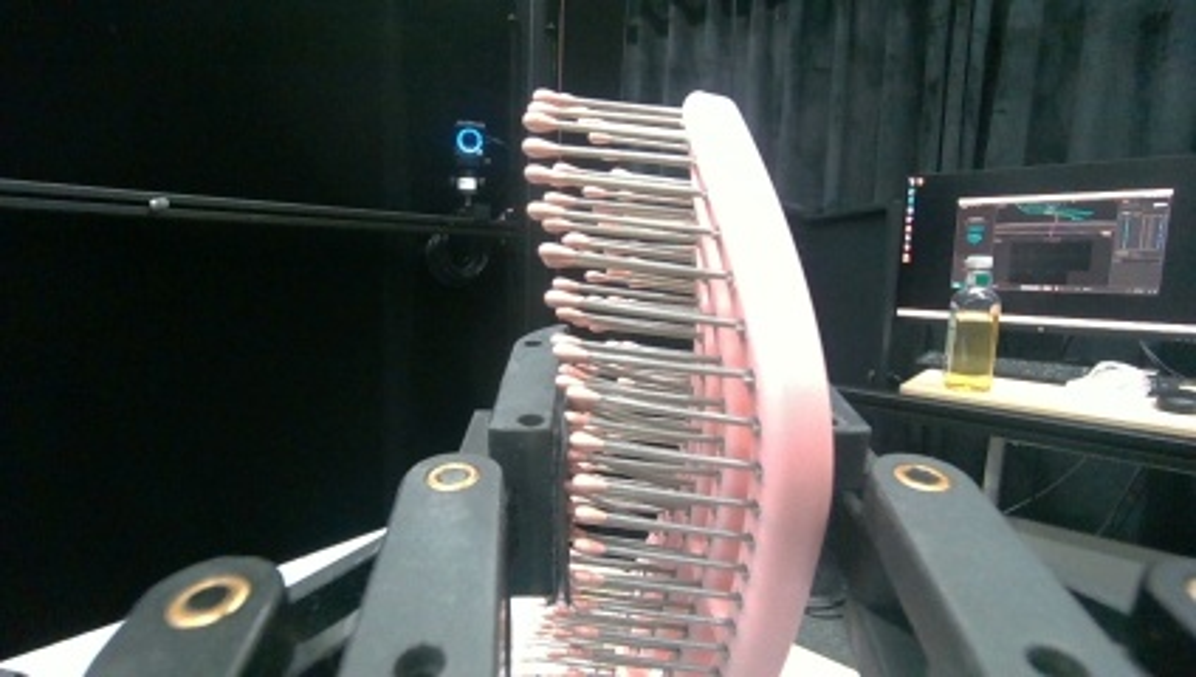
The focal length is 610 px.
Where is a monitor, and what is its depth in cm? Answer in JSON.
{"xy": [1081, 229], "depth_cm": 124.9}
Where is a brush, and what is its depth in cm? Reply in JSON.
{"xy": [712, 585], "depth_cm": 8.3}
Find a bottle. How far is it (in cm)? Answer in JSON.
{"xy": [974, 322], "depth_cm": 110.0}
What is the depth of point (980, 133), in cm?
172.9
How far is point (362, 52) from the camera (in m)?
1.217
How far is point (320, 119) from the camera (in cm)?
117.3
